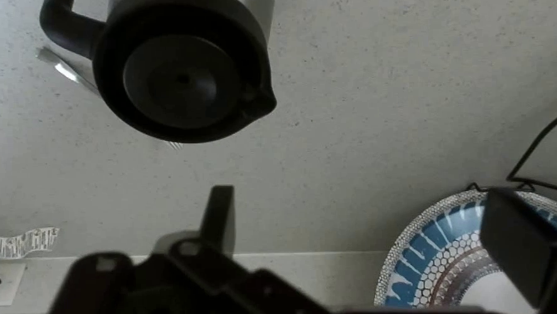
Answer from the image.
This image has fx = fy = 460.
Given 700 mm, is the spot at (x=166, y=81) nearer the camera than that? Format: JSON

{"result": true}

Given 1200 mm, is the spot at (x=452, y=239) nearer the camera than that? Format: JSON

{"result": true}

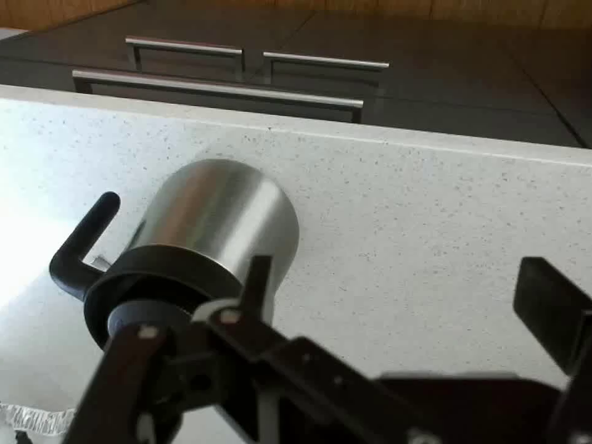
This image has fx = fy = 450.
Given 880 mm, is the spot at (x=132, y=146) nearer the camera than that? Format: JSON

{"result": true}

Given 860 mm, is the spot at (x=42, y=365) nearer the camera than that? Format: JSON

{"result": true}

